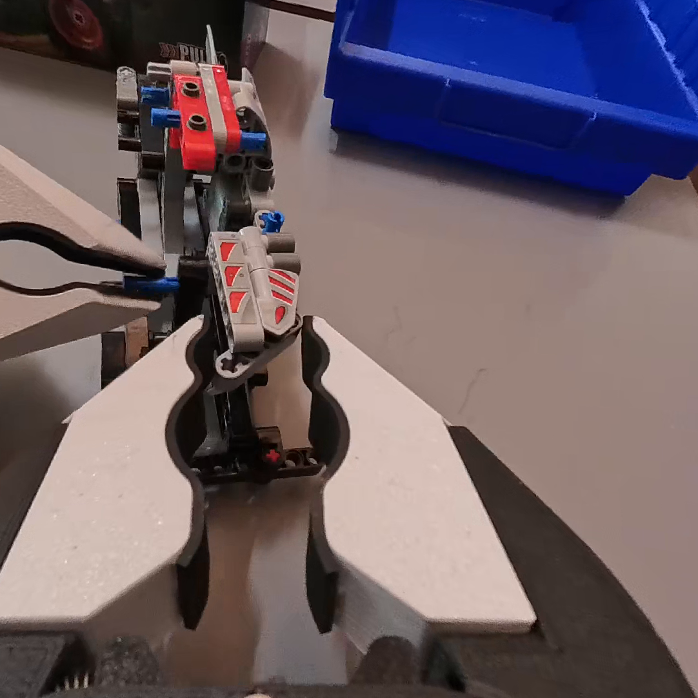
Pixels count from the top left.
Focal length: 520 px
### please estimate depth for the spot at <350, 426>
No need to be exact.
4 in.

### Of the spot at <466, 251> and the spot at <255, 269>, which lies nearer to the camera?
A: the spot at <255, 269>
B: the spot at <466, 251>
A

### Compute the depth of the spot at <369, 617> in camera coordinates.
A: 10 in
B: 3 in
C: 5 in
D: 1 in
B

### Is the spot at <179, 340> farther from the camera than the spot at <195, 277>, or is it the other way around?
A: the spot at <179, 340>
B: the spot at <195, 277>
B

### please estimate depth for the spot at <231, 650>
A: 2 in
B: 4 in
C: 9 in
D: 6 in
D

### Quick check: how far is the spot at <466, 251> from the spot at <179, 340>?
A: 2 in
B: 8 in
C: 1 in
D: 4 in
B

